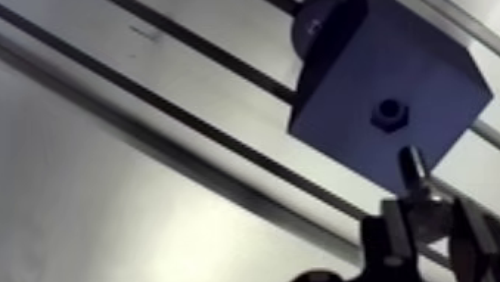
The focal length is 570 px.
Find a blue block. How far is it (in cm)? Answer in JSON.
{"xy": [394, 92], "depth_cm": 27.1}
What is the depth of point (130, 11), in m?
0.326
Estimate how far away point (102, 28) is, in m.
0.329
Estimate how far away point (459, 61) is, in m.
0.286
